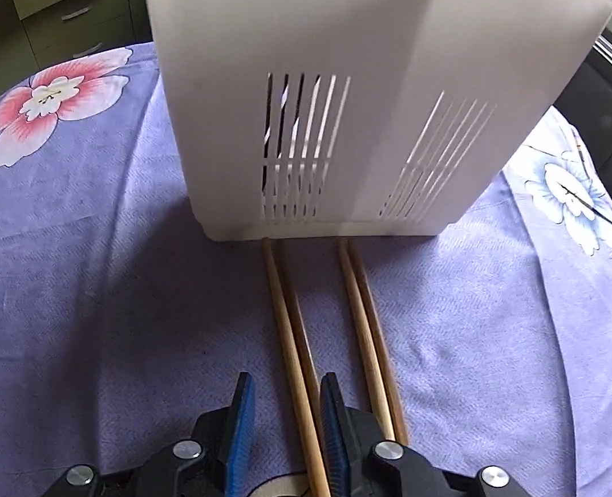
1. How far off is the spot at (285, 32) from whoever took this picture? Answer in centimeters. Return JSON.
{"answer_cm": 7.8}
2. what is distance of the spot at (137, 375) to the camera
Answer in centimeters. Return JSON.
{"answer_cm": 13.2}
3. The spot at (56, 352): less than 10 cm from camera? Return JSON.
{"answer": false}
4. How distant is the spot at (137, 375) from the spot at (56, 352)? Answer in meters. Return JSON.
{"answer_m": 0.046}
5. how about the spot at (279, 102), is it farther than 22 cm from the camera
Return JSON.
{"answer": false}
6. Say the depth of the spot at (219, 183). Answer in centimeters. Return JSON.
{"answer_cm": 13.0}
